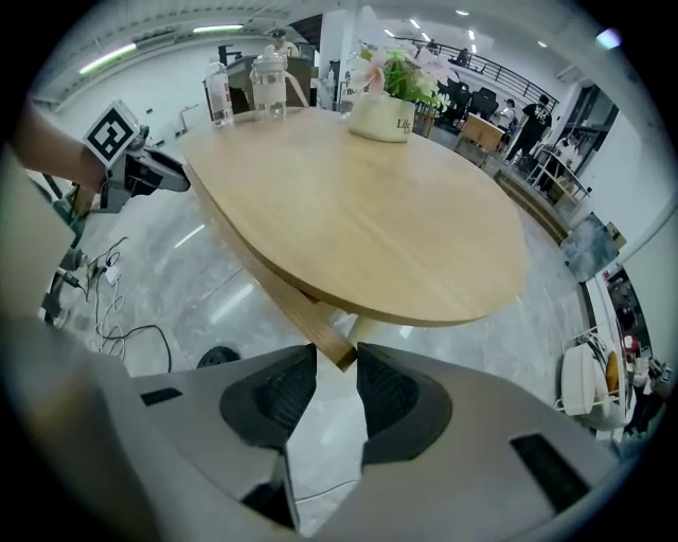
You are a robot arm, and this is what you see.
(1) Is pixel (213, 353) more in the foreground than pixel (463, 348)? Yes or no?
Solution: Yes
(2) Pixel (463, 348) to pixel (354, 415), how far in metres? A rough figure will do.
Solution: Roughly 0.47 m.
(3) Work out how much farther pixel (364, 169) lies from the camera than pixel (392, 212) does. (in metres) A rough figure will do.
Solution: About 0.04 m.
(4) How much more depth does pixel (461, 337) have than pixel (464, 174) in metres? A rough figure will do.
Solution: Approximately 0.30 m.
